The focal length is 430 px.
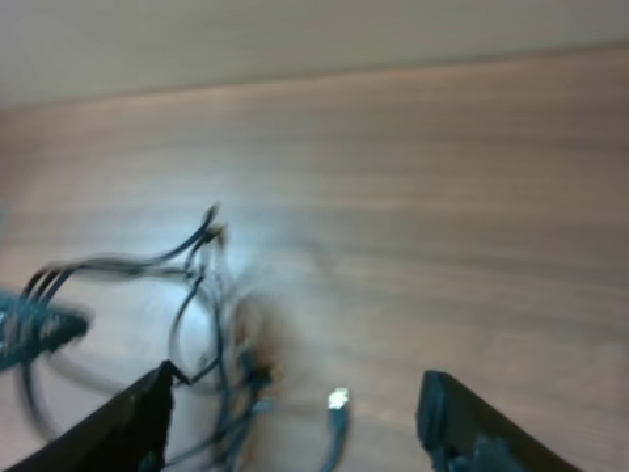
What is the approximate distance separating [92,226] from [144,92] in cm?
22.2

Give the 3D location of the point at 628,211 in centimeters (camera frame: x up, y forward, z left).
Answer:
(2.1, 37.0, -26.9)

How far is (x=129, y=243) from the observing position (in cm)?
55.5

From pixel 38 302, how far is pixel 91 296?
0.255m

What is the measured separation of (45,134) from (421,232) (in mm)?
652

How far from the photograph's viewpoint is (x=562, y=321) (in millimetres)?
359

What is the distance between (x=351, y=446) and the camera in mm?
381

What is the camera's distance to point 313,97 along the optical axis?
52.9cm

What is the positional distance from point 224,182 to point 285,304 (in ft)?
0.599

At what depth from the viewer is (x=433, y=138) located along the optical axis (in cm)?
45.5

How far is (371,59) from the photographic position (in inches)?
19.72

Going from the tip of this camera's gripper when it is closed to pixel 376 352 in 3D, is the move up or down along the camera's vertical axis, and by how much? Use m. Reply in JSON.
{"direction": "down", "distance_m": 0.075}

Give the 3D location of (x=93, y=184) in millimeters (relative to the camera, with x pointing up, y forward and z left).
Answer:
(77, 618, 328)

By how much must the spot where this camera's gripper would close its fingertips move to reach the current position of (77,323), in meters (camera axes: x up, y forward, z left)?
(-0.034, 0.232, 0.183)

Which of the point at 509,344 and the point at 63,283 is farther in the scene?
the point at 63,283

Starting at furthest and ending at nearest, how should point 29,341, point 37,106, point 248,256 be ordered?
point 37,106 > point 248,256 > point 29,341

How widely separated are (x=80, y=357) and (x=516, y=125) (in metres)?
0.567

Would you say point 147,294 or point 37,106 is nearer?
point 147,294

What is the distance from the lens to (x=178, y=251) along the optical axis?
0.521 metres

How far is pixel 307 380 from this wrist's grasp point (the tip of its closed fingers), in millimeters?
337

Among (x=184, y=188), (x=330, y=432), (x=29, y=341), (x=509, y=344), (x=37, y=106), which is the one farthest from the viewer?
(x=37, y=106)

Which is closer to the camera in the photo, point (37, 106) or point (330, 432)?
point (330, 432)

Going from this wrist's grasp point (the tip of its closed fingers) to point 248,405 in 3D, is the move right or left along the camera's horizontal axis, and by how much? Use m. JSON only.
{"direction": "left", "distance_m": 0.064}

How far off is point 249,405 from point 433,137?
0.337 meters

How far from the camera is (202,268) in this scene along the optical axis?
19.72 inches

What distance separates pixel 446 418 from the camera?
83 millimetres

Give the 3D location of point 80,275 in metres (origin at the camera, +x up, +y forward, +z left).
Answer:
(-0.054, 0.564, 0.318)
